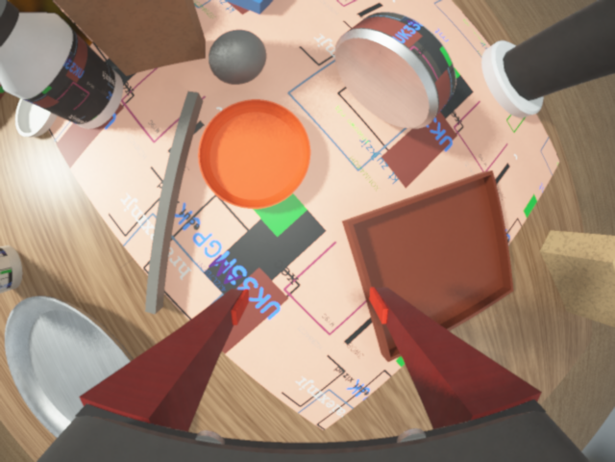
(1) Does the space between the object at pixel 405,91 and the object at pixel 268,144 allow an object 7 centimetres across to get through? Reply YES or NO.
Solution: NO.
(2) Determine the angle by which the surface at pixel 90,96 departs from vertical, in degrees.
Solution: Approximately 0 degrees.
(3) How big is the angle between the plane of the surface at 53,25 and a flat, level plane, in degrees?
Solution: Approximately 61 degrees.
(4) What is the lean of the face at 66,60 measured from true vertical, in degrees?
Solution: Approximately 1 degree.
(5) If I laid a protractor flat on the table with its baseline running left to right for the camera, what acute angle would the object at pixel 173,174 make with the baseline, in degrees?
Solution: Approximately 78 degrees.
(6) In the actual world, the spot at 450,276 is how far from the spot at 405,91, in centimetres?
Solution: Approximately 16 centimetres.
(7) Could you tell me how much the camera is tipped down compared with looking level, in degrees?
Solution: Approximately 81 degrees.
